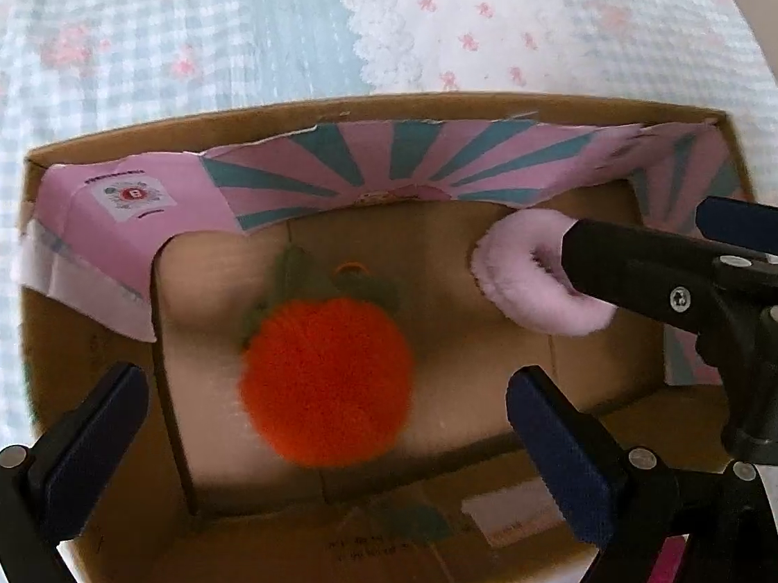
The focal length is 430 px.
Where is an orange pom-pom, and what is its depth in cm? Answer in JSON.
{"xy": [327, 377], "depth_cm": 15.8}
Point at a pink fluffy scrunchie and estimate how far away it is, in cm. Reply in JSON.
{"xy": [516, 261], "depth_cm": 17.5}
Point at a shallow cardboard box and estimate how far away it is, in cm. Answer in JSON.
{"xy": [207, 530], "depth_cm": 16.8}
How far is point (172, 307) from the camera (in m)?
0.21
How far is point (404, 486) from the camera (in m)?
0.18
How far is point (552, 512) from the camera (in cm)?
13.1
